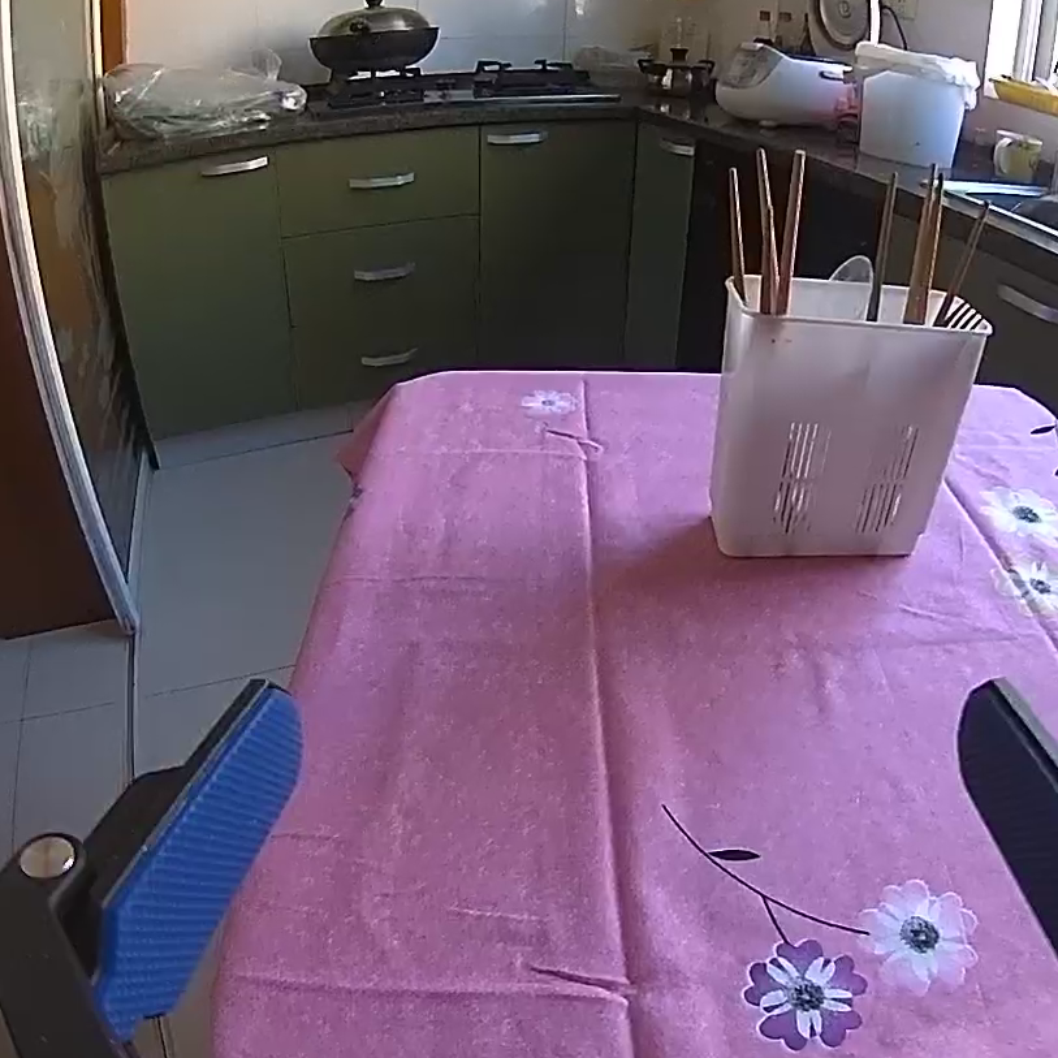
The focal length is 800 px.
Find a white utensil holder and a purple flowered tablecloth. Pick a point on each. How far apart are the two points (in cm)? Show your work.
White utensil holder: at (845, 436), depth ≈ 43.3 cm
Purple flowered tablecloth: at (584, 786), depth ≈ 33.5 cm
Difference in the image plane ≈ 21.1 cm
Depth difference = 43.3 - 33.5 = 9.8 cm
Distance = √(difference in the image plane² + depth difference²) = √(21.1² + 9.8²) = 23.3 cm
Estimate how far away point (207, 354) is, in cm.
167.7
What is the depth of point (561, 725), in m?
0.36
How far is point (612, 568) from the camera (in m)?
0.47
